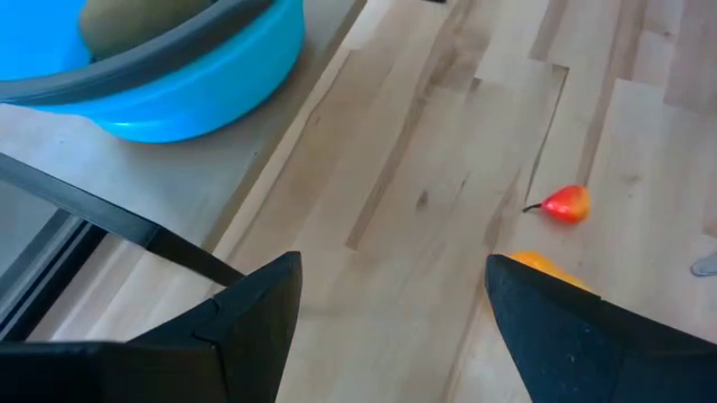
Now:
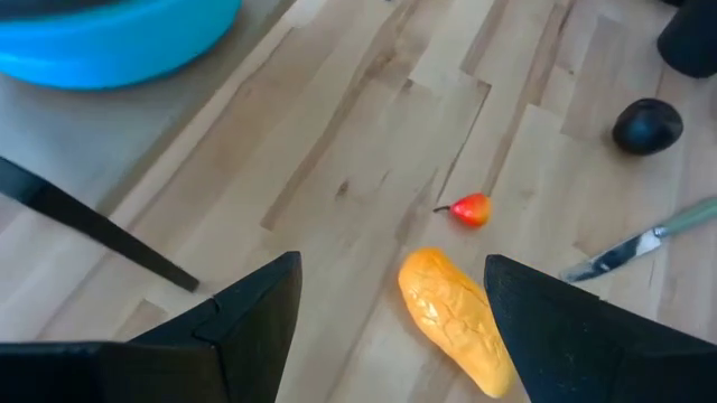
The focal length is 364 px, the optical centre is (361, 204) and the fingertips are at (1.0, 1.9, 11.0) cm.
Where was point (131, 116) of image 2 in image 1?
[222, 157]
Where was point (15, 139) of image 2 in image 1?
[133, 192]
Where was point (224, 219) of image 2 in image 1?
[311, 244]
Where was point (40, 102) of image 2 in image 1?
[148, 156]
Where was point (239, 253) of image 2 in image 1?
[328, 278]
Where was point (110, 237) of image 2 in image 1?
[214, 271]
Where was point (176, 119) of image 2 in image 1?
[259, 153]
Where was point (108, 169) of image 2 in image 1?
[207, 206]
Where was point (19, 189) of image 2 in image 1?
[140, 236]
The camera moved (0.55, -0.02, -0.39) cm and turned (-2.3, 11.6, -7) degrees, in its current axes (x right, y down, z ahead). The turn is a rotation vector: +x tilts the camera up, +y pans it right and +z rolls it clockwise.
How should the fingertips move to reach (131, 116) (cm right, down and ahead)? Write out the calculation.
In image 1: (222, 157)
Lens distortion: small
Without the rotation = (222, 157) rotated by (2.3, -11.6, 7) degrees = (137, 113)
Disparity in x = 137 − 131 = 6 px, too small to triangulate
Depth ≈ 17.9 cm
Right of the camera ≈ -11.5 cm
Down from the camera ≈ -4.4 cm
From the fingertips = (right, down, depth) − fingertips = (-11.5, -4.4, 17.9) − (1.0, 1.9, 11.0) = (-12.5, -6.3, 6.9) cm
If I closed now, would that point be between the fingertips? no
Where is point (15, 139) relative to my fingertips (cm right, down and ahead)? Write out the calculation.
In image 1: (133, 192)
Lens distortion: small
Without the rotation = (133, 192) rotated by (2.3, -11.6, 7) degrees = (17, 136)
Disparity in y = 136 − 139 = -3 px, too small to triangulate
Depth ≈ 16.7 cm
Right of the camera ≈ -16.1 cm
Down from the camera ≈ -3.0 cm
From the fingertips = (right, down, depth) − fingertips = (-16.1, -3.0, 16.7) − (1.0, 1.9, 11.0) = (-17.1, -4.9, 5.7) cm
If I closed now, would that point be between the fingertips? no
